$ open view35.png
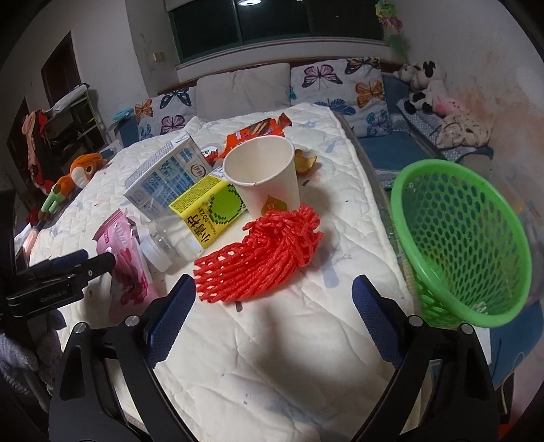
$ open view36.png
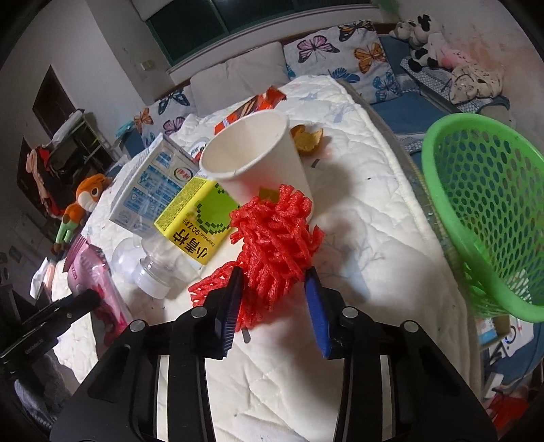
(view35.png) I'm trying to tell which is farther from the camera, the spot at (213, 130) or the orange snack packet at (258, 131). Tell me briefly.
The farther one is the spot at (213, 130).

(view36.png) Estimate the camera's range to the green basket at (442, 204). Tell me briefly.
It's 12.6 cm away.

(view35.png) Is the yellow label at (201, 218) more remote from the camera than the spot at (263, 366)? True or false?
true

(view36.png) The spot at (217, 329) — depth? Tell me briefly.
I'd estimate 7.1 cm.

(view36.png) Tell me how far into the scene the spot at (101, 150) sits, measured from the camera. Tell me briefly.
The spot at (101, 150) sits about 153.1 cm away.

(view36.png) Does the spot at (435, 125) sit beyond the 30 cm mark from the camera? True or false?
false

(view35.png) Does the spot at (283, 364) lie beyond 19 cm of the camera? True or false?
false

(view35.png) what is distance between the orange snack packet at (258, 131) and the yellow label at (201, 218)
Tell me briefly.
Just about 14.2 cm.

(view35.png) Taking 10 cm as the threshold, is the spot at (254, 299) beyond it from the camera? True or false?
true

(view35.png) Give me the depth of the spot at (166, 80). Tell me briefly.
Looks like 144.7 cm.

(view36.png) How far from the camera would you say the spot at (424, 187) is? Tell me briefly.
15.5 cm from the camera.

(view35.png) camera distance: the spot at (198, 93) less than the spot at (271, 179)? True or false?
false

